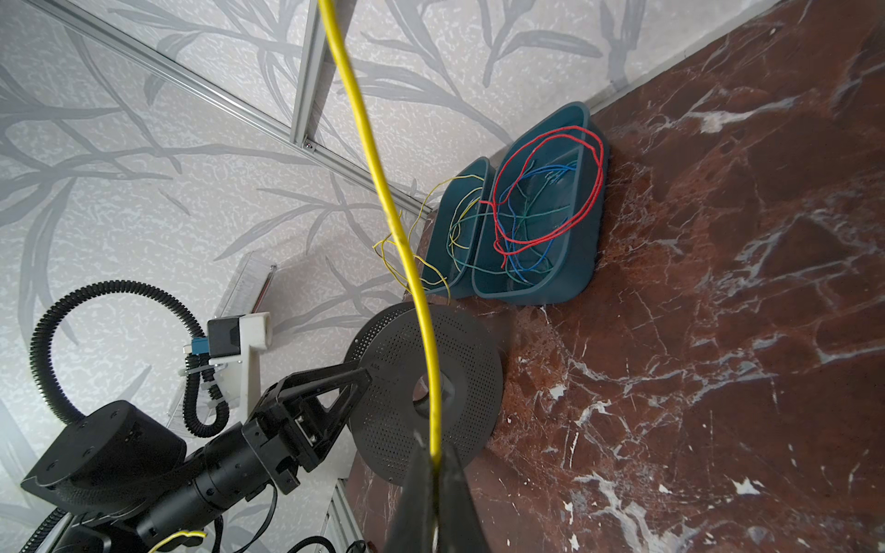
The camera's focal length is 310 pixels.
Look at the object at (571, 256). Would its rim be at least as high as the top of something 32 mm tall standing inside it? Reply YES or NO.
YES.

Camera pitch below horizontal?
About 26°.

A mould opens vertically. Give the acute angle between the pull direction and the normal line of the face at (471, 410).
About 85°.

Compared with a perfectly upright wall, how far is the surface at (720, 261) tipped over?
About 90°.

